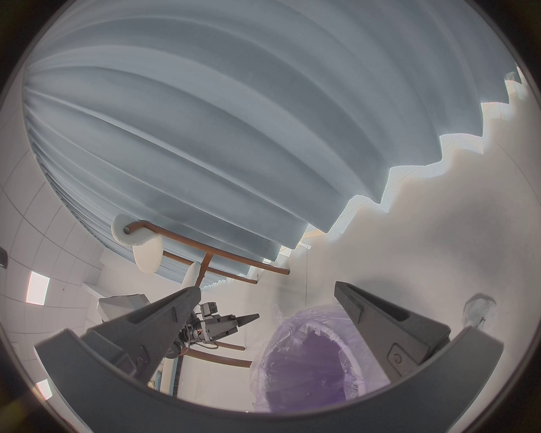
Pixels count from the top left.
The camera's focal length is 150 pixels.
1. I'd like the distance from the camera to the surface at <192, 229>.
About 68.4 centimetres
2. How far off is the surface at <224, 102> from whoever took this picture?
About 28.6 centimetres
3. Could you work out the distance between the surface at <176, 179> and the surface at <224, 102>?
About 32.4 centimetres
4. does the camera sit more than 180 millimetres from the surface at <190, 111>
Yep
